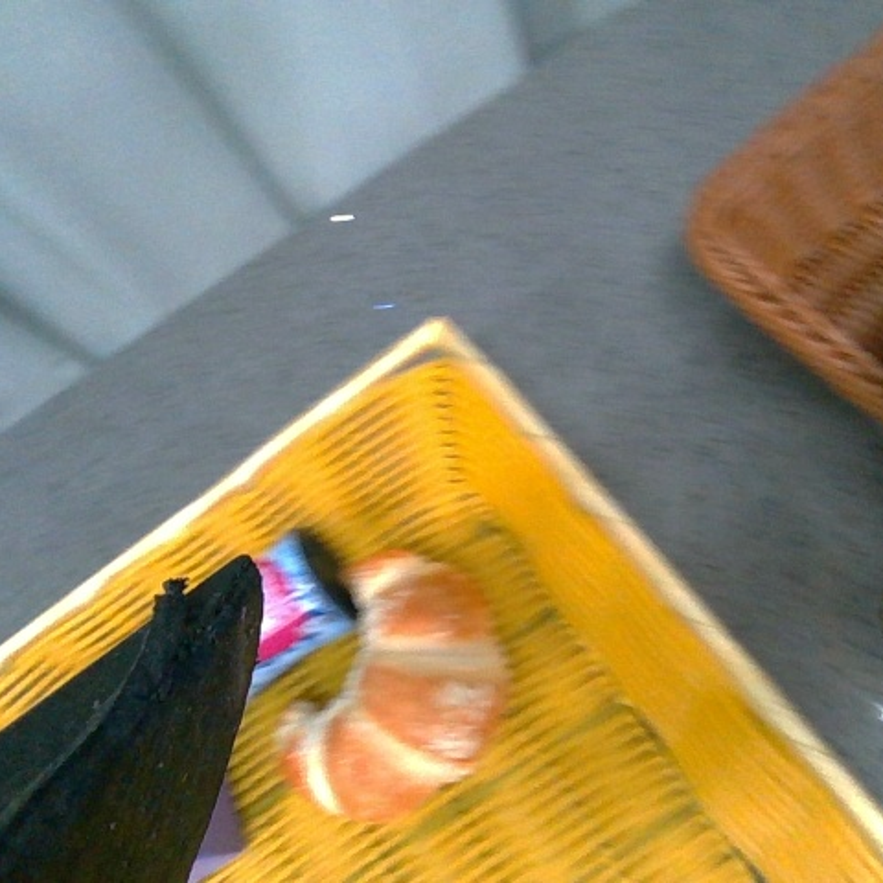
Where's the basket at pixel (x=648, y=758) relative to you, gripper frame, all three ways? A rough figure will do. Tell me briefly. 5 centimetres to the right, 16 centimetres down and 10 centimetres forward in the hand's frame.
